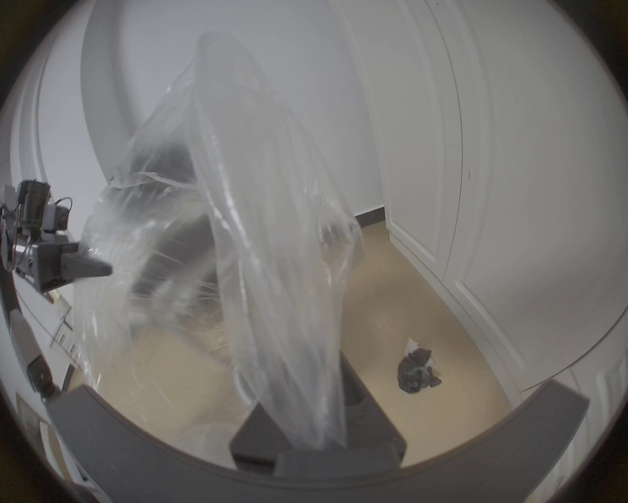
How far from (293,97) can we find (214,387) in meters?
1.23

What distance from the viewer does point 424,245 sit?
515mm

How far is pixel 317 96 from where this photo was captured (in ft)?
1.91

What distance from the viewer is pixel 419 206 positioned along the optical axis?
47.0cm

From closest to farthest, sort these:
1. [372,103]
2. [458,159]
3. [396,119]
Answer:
[458,159] < [396,119] < [372,103]

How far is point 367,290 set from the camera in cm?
65.2

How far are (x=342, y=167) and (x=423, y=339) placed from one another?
0.81 m

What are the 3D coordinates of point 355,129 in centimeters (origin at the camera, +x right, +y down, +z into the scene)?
(19.9, -58.9, 68.9)

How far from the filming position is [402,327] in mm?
486

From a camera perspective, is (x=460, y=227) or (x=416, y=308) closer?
(x=460, y=227)

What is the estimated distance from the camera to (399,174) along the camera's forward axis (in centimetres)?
50.4

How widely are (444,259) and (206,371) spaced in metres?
0.96

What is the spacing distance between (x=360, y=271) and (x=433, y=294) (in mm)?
317

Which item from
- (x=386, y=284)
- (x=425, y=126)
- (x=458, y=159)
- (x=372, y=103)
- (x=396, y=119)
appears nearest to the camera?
(x=458, y=159)

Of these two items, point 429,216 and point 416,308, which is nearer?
point 429,216

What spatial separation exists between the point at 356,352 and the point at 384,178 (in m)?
0.65

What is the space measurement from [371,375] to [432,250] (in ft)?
1.39

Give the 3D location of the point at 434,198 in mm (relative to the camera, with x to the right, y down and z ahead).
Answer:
(326, -145, 385)

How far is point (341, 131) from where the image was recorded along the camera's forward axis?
0.69 m

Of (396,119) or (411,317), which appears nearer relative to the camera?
(396,119)

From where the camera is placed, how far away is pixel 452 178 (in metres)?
0.29

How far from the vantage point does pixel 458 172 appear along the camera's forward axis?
271 millimetres

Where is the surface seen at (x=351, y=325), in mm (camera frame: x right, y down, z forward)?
(132, 253, 558)
